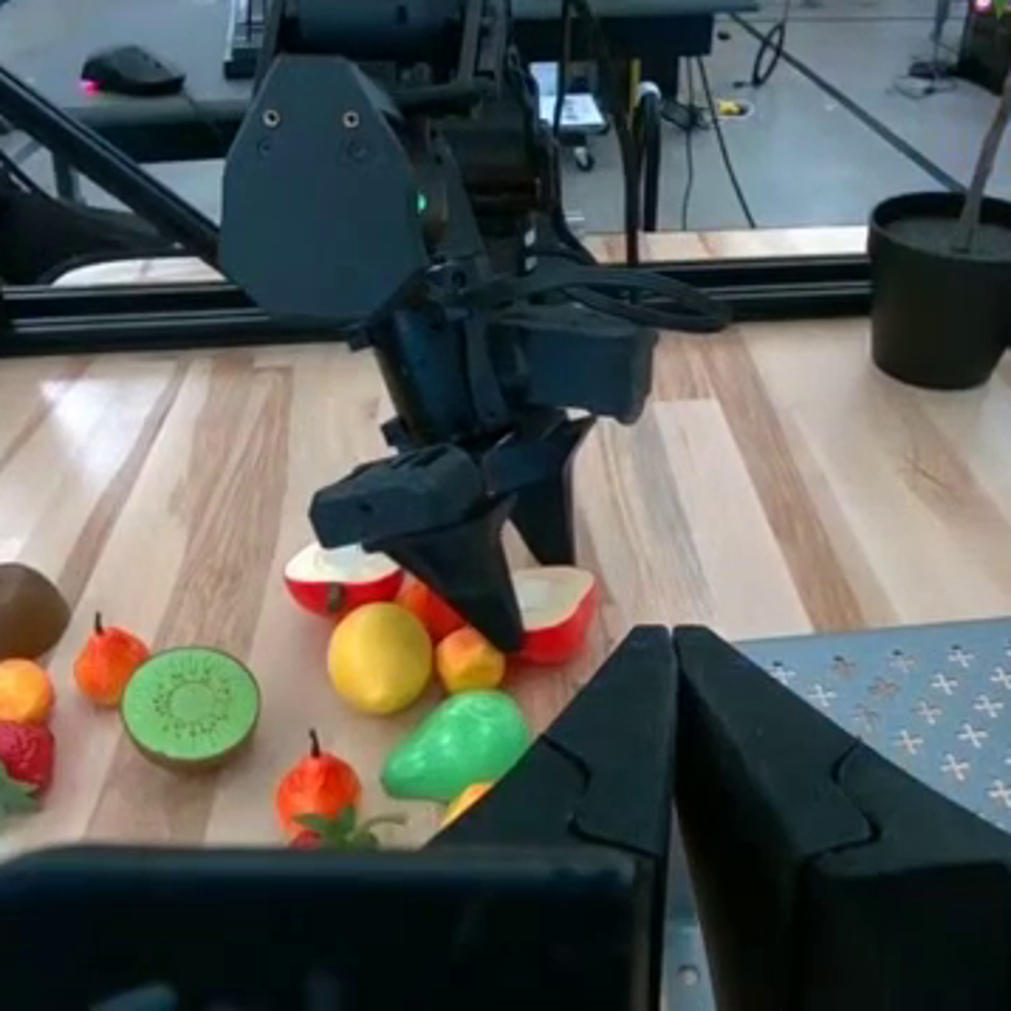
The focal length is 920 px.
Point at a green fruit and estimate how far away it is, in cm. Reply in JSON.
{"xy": [461, 746], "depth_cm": 35.7}
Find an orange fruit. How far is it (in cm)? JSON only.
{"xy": [9, 690], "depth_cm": 36.9}
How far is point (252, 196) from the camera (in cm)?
26.9
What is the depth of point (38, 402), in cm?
59.6
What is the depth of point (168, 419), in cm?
58.1
